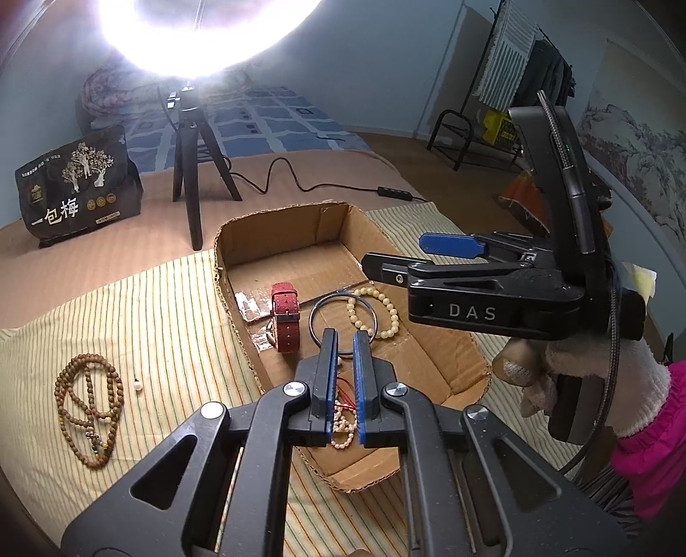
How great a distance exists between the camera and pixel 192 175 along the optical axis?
26.9 cm

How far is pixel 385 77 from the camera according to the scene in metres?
1.441

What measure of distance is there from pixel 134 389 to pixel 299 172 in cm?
43.8

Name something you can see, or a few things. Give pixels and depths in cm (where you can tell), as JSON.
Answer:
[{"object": "dark snack bag", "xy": [77, 184]}, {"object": "black tripod", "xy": [193, 172], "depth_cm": 26.8}, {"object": "cream bead bracelet", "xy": [377, 313]}, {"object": "brown bead necklace", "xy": [88, 407]}, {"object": "open cardboard box", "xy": [330, 234], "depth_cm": 33.7}, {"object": "loose pearl", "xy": [137, 386], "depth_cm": 16.8}]

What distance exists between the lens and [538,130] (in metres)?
0.077

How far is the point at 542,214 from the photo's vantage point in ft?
3.969

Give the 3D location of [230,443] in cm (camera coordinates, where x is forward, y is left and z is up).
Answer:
(6.1, 3.4, -5.2)

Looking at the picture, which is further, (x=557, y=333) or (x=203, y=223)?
(x=203, y=223)

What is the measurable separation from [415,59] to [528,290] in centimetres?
202.2

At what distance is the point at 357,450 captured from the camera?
18.3cm

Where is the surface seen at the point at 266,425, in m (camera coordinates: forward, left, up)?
(0.062, 0.021, -0.043)

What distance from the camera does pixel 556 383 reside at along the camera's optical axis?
0.115m

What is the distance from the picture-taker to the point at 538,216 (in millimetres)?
1236

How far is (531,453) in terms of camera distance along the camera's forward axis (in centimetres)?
4.3

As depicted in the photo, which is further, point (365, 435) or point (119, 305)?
point (119, 305)

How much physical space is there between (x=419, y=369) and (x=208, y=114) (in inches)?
37.31

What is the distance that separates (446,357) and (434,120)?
219.6 cm

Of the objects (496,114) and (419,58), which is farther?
(496,114)
